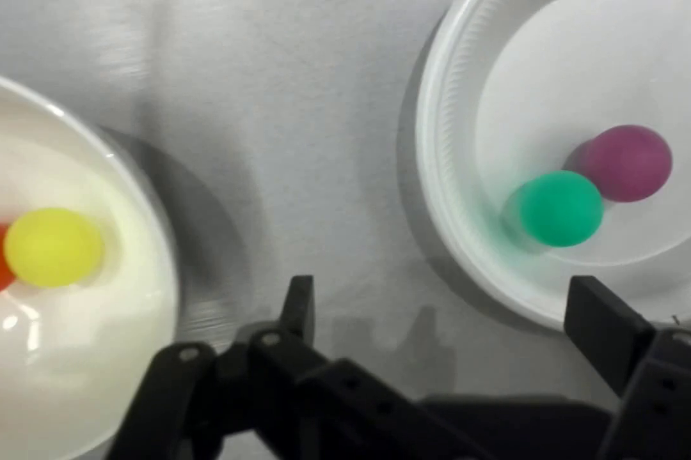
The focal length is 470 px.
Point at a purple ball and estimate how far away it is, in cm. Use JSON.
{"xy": [627, 163], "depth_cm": 21.9}
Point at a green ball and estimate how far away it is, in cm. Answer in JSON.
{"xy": [562, 209], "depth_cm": 22.0}
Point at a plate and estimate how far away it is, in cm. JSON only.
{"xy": [531, 83], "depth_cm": 24.5}
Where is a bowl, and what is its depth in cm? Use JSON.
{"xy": [82, 358], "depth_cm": 25.5}
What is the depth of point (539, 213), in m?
0.225
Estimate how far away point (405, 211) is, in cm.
26.2
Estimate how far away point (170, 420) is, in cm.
8.8
